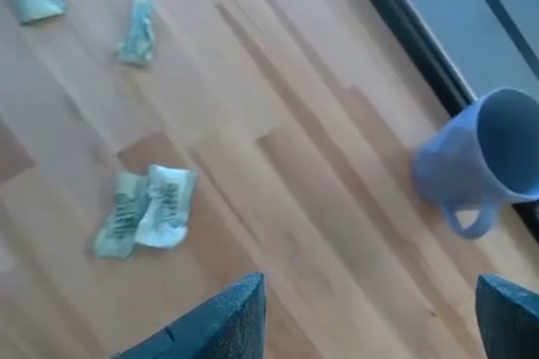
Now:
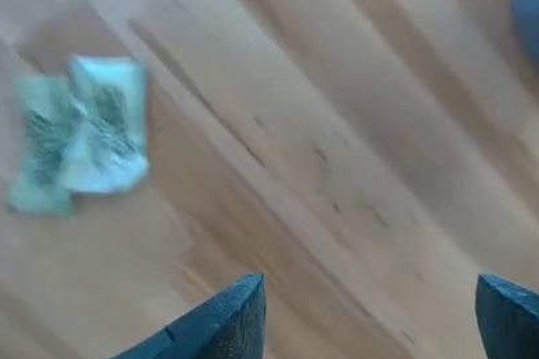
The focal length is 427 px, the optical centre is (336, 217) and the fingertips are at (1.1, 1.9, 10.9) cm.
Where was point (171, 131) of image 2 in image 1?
[203, 214]
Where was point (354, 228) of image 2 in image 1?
[310, 287]
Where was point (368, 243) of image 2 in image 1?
[319, 299]
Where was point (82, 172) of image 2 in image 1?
[146, 233]
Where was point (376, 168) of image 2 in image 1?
[326, 251]
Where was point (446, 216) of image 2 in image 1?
[367, 286]
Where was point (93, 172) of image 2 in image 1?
[153, 234]
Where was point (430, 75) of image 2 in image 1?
[362, 199]
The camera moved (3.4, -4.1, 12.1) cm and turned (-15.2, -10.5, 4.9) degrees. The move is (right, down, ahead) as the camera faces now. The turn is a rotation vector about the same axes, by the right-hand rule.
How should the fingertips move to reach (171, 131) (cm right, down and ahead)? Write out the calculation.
Same point in image 1: (203, 214)
Lens distortion: small
Corrected for the turn = (203, 214) rotated by (15.2, 10.5, -4.9) degrees = (278, 108)
Disparity in x = 278 − 171 = 107 px
Pixels from centre = 278 − 336 = -58 px
Depth = (focal length × move right − pixels from centre × move ahead) ÷ disparity = (427 × 3.4 − (-58) × 12.1) ÷ 107 = (1451.8 − (-701.8)) ÷ 107 = 2153.6 ÷ 107 = 20.1 cm
Right of the camera = (x − centre x) × depth ÷ focal length = (171 − 336) × 20.1 ÷ 427 = -7.8 cm
Down from the camera = (y − centre y) × depth ÷ focal length = (131 − 217) × 20.1 ÷ 427 = -4.0 cm
From the fingertips = (right, down, depth) − fingertips = (-7.8, -4.0, 20.1) − (1.1, 1.9, 10.9) = (-8.9, -5.9, 9.2) cm
Between the fingers? no
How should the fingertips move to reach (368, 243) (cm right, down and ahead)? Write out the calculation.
Same point in image 1: (319, 299)
Lens distortion: small
Corrected for the turn = (319, 299) rotated by (15.2, 10.5, -4.9) degrees = (400, 183)
Disparity in y = 183 − 243 = -60 px
Pixels from centre = 183 − 217 = -34 px
Depth = (focal length × move down − pixels from centre × move ahead) ÷ disparity = (427 × (-4.1) − (-34) × 12.1) ÷ (-60) = (-1750.7 − (-411.4)) ÷ (-60) = -1339.3 ÷ (-60) = 22.3 cm
Right of the camera = (x − centre x) × depth ÷ focal length = (368 − 336) × 22.3 ÷ 427 = 1.7 cm
Down from the camera = (y − centre y) × depth ÷ focal length = (243 − 217) × 22.3 ÷ 427 = 1.4 cm
From the fingertips = (right, down, depth) − fingertips = (1.7, 1.4, 22.3) − (1.1, 1.9, 10.9) = (0.6, -0.5, 11.4) cm
Between the fingers? no
